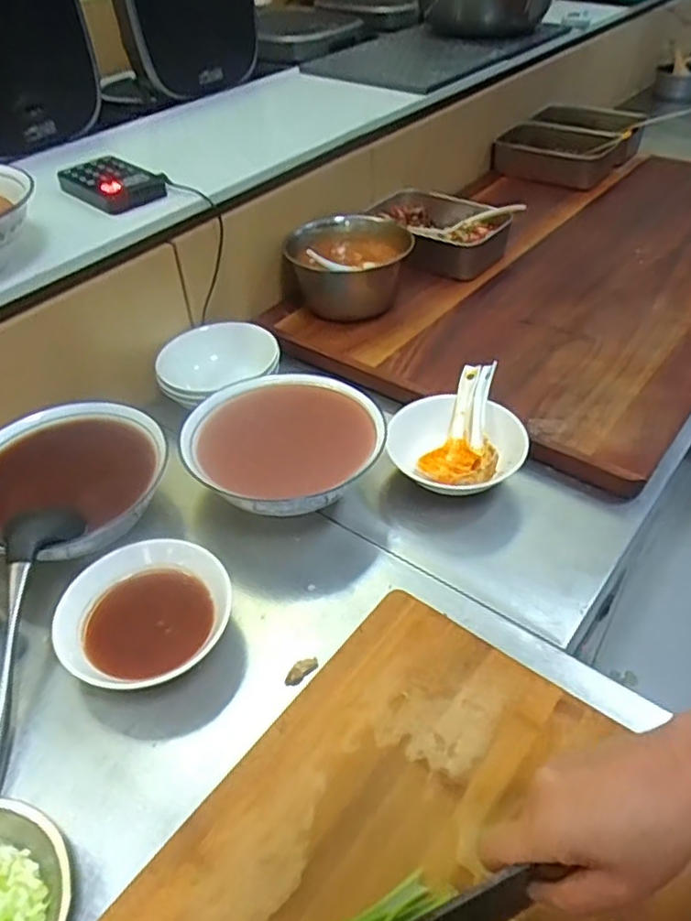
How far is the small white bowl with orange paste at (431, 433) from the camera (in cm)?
77.8
